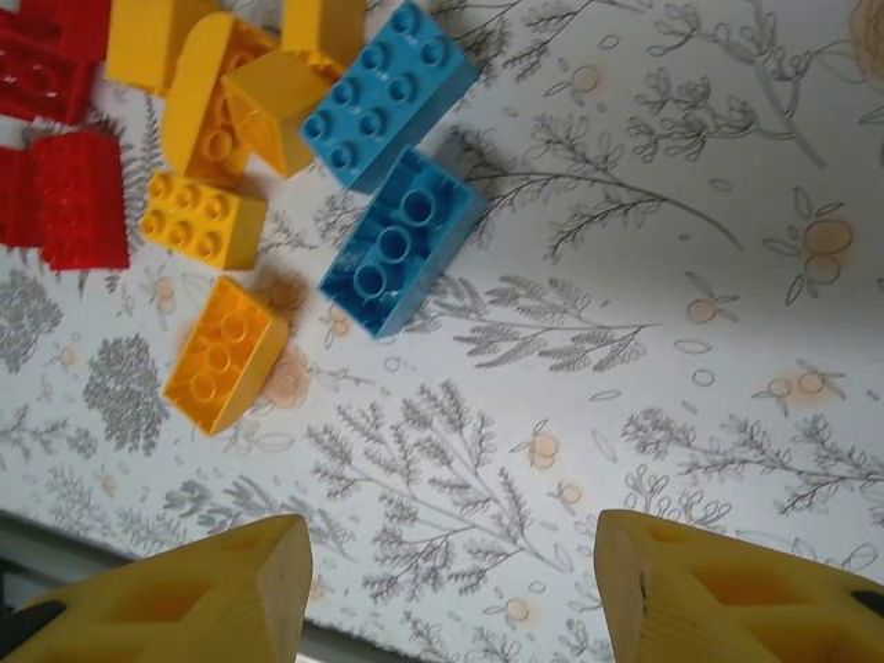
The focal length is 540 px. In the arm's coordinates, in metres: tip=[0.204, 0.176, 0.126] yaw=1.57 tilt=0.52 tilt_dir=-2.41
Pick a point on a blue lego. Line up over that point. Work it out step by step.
Blue lego: pixel (412, 72)
Where the gripper would land: (560, 406)
Offset right in the picture ≈ -0.046 m
Offset up in the picture ≈ 0.120 m
Picture right, in the arm's axes = (cos(yaw), sin(yaw)) = (cos(1.57), sin(1.57)) = (0.001, 1.000)
Picture up, in the arm's axes = (-sin(yaw), cos(yaw)) = (-1.000, 0.001)
Move = offset right × picture right + offset up × picture up = -0.046 × (0.001, 1.000) + 0.120 × (-1.000, 0.001) = (-0.120, -0.046) m
Goal = tip + move = (0.204, 0.176) + (-0.120, -0.046) = (0.084, 0.130) m
Length of the move = √((-0.120)² + (-0.046)²) = 0.129 m
Lined up before the move (within 0.02 m)? 0.129 ≥ 0.02, so no
